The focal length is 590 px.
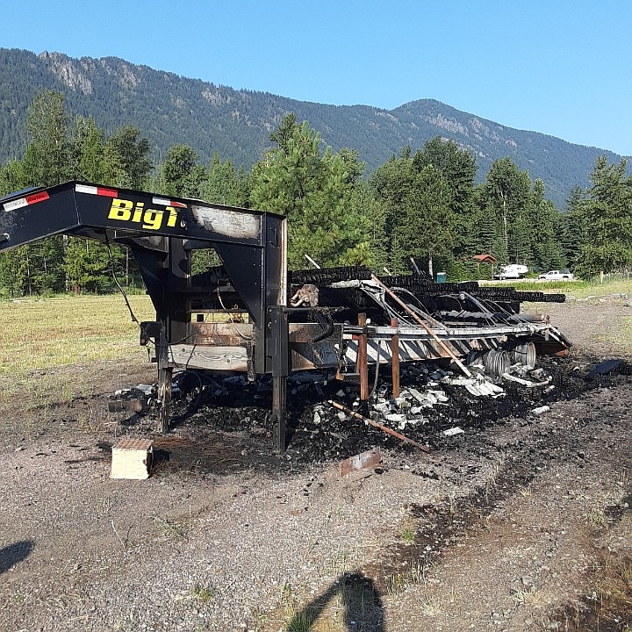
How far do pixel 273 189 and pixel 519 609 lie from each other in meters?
26.6

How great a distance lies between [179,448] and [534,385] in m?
6.45

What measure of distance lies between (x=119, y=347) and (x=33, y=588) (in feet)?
41.4

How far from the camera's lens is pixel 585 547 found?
4344mm

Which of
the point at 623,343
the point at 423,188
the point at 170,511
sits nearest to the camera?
the point at 170,511

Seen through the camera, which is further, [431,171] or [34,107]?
[431,171]

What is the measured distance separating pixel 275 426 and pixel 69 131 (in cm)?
5611

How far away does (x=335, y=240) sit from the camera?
1137 inches

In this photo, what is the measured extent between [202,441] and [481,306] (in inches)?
260

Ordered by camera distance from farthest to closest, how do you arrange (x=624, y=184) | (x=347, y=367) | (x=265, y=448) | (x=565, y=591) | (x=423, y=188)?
(x=423, y=188)
(x=624, y=184)
(x=347, y=367)
(x=265, y=448)
(x=565, y=591)

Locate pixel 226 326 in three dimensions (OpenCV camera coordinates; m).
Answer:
(-1.12, 0.14, 7.37)

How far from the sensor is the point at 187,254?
7.61 m

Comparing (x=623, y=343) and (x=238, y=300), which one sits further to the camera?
(x=623, y=343)

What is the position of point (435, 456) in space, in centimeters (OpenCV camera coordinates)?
(134, 157, 657)

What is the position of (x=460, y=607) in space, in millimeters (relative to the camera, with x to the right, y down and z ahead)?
(875, 1768, 3562)

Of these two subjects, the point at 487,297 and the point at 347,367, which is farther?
the point at 487,297

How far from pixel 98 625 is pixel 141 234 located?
130 inches

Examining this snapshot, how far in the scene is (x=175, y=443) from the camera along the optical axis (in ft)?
23.0

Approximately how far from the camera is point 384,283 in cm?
947

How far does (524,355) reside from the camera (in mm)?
11680

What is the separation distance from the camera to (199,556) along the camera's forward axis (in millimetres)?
4227

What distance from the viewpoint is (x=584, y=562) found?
4117 mm

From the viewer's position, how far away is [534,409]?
8.74m
